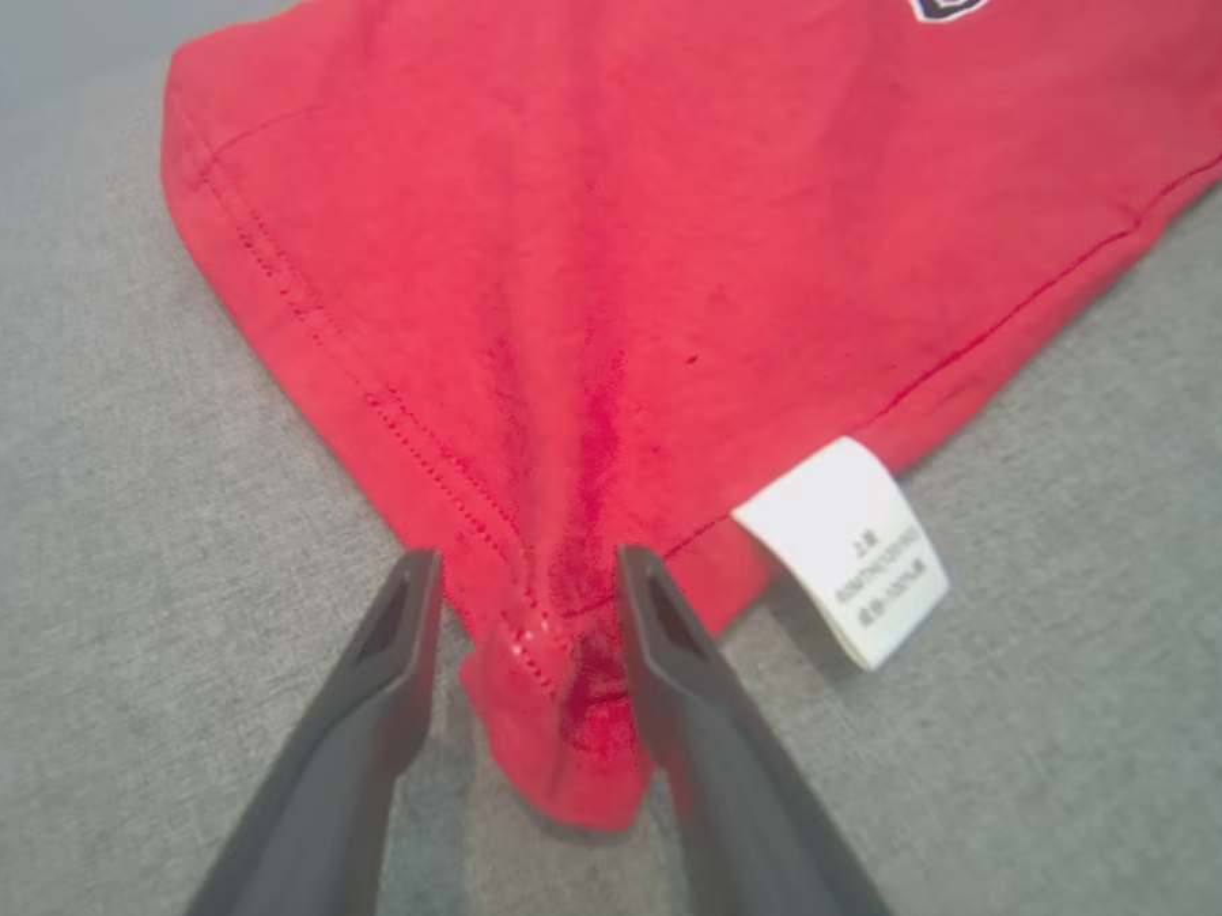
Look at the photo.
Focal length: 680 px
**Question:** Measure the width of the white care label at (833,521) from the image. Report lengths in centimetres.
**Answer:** 3.0 centimetres

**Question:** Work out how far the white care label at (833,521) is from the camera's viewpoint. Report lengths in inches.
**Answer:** 4.2 inches

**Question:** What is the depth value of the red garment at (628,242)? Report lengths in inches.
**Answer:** 5.7 inches

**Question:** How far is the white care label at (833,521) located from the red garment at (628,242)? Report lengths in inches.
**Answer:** 2.9 inches

